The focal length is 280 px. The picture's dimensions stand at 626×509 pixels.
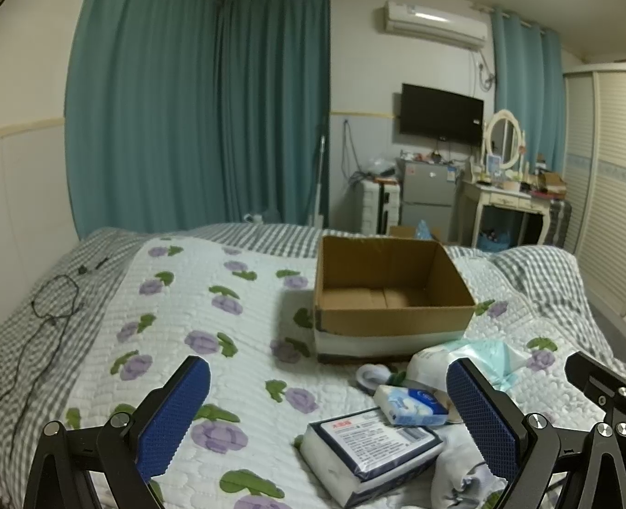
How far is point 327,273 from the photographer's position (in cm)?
51.4

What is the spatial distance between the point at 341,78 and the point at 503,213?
70.06 inches

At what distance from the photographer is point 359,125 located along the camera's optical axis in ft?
6.86

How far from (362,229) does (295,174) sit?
793mm

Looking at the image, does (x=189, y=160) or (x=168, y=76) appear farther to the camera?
(x=189, y=160)

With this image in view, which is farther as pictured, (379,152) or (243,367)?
(379,152)

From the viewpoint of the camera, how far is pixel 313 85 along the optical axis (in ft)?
6.73

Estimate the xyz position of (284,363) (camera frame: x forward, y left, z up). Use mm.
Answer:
(365, 40, -147)

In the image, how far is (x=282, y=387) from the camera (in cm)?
32.1

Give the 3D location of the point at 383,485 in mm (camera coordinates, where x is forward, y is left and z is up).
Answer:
(172, -56, -189)

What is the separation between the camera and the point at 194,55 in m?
1.51

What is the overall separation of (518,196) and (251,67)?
2.36 metres

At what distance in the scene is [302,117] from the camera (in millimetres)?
2154

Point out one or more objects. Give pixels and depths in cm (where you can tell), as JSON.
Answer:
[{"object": "white-and-green plastic pack", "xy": [469, 352]}, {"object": "label", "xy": [372, 448], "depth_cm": 19.2}, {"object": "black cable", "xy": [49, 301]}, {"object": "small blue tissue pack", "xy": [411, 405], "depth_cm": 24.1}]

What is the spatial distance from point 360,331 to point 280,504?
0.23 metres

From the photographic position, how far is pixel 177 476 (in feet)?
0.47

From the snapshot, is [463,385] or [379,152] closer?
[463,385]

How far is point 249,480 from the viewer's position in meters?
0.16
